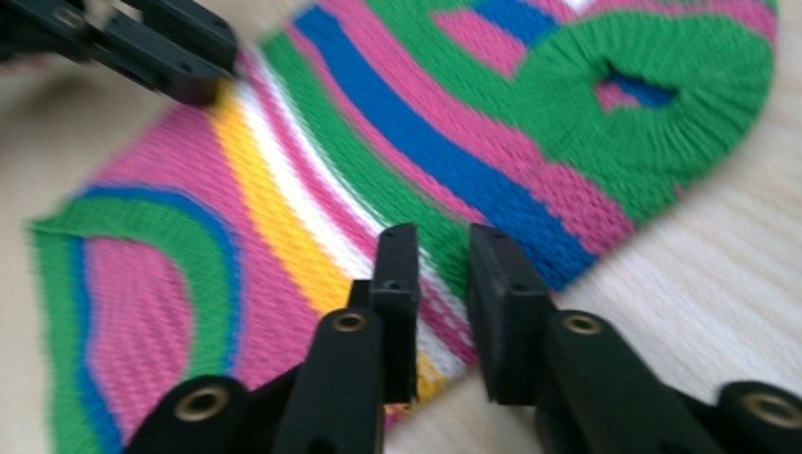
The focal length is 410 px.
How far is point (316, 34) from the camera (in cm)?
16.6
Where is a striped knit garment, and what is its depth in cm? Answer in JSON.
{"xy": [532, 118], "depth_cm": 12.3}
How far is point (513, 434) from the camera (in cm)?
10.0
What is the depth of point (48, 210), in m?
0.19
